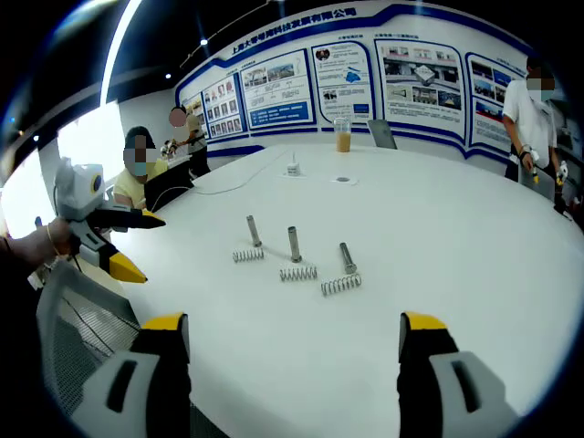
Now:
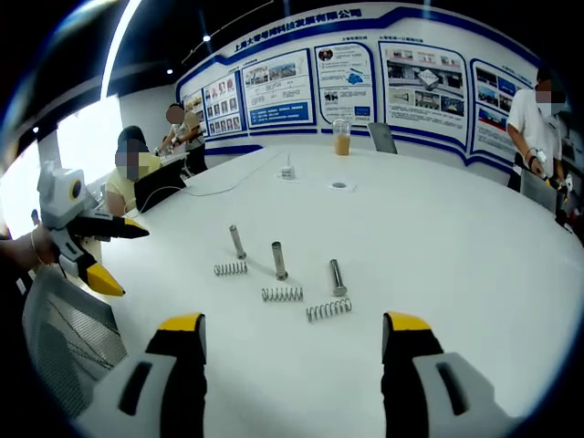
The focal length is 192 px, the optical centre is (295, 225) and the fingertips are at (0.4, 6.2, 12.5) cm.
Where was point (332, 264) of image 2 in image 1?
[342, 247]
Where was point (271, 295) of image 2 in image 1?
[288, 274]
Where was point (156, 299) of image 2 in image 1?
[175, 287]
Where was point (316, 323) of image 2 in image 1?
[330, 297]
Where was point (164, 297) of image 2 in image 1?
[183, 284]
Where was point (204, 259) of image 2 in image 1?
[220, 249]
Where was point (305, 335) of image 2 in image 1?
[319, 310]
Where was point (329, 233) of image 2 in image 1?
[337, 221]
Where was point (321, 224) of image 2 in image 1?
[329, 213]
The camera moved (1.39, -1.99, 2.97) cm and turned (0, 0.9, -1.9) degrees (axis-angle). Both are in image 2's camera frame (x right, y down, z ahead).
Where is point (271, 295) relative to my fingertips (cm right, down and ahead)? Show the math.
In image 1: (288, 274)
Lens distortion: too large to triangulate
Depth ≈ 23.4 cm
Right of the camera ≈ -3.1 cm
Down from the camera ≈ 8.9 cm
Offset = (right, down, depth) - fingertips = (-3.1, 8.9, 23.4) - (0.4, 6.2, 12.5) = (-3.5, 2.7, 10.9) cm
Between the fingers? no
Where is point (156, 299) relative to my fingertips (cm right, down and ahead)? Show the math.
In image 1: (175, 287)
Lens distortion: too large to triangulate
Depth ≈ 22.6 cm
Right of the camera ≈ -21.7 cm
Down from the camera ≈ 11.6 cm
Offset = (right, down, depth) - fingertips = (-21.7, 11.6, 22.6) - (0.4, 6.2, 12.5) = (-22.1, 5.4, 10.1) cm
Between the fingers? no
